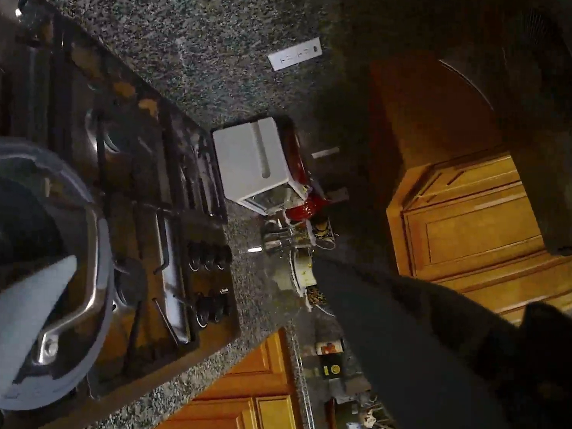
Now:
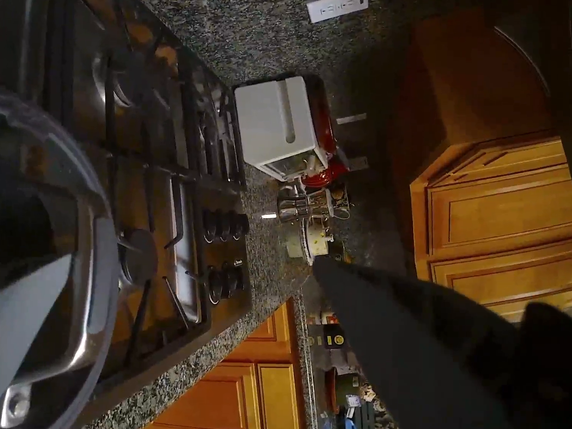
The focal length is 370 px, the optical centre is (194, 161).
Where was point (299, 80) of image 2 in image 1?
[270, 120]
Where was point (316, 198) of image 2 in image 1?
[299, 229]
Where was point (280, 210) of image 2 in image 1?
[265, 243]
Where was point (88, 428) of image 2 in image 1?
[92, 428]
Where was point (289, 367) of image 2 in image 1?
[286, 398]
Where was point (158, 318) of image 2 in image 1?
[151, 337]
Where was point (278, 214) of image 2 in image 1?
[263, 247]
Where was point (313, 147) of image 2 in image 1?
[287, 180]
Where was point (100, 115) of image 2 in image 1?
[93, 162]
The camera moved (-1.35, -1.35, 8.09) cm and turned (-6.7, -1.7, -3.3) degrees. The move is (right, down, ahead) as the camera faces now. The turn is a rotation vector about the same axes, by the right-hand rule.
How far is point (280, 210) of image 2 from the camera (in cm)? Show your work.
Same point in image 1: (265, 243)
Lens distortion: small
Corrected for the turn = (265, 243) rotated by (6.7, 1.7, 3.3) degrees = (271, 203)
Disparity in x = 271 - 280 = -9 px, too small to triangulate
Estimated depth ≈ 127.3 cm
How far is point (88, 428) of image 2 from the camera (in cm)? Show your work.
Same point in image 1: (92, 428)
Lens distortion: too large to triangulate
Estimated depth ≈ 32.1 cm
